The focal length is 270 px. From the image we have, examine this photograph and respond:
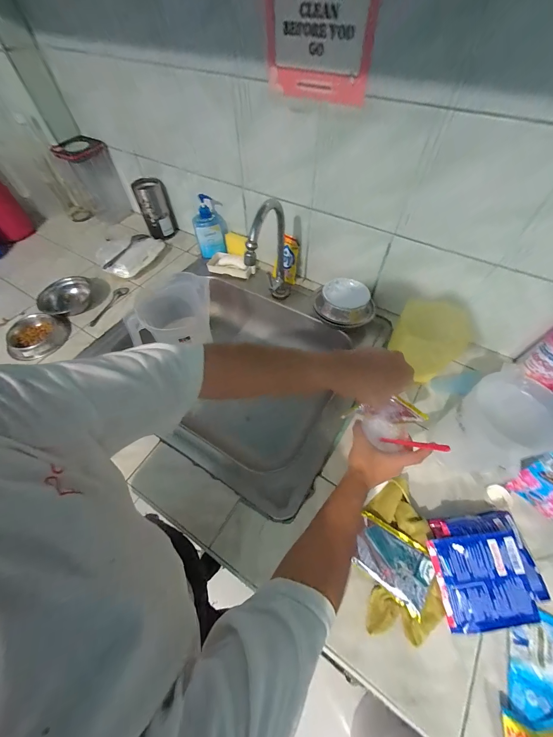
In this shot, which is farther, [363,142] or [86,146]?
[86,146]

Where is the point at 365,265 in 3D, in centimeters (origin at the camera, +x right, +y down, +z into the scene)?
(21.8, -25.2, 66.8)

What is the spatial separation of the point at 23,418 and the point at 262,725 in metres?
0.269

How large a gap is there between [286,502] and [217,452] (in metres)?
0.162

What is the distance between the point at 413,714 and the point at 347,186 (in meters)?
0.854

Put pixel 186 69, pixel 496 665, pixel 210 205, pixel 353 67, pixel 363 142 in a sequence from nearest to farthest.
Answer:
pixel 496 665 < pixel 353 67 < pixel 363 142 < pixel 186 69 < pixel 210 205

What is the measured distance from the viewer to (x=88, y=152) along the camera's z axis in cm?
82.6

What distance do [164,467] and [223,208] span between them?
2.247 feet

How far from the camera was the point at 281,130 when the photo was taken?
568mm

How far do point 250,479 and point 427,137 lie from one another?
658mm

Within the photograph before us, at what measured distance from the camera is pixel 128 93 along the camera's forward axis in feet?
2.414

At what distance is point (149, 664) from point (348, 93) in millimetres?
742

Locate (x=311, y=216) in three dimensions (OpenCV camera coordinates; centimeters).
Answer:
(8.4, -36.4, 65.7)

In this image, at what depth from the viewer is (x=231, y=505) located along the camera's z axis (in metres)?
0.490

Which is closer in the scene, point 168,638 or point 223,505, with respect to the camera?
point 168,638

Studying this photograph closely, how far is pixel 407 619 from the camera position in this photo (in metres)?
0.395

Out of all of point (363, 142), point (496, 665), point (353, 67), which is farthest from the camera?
point (363, 142)

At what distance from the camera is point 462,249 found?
1.748 feet

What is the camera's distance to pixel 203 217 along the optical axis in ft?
2.554

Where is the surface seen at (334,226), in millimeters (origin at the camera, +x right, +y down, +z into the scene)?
(137, -333, 643)

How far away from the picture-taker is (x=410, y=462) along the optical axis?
41.0 centimetres

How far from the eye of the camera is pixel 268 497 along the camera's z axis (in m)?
0.495

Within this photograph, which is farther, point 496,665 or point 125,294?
point 125,294
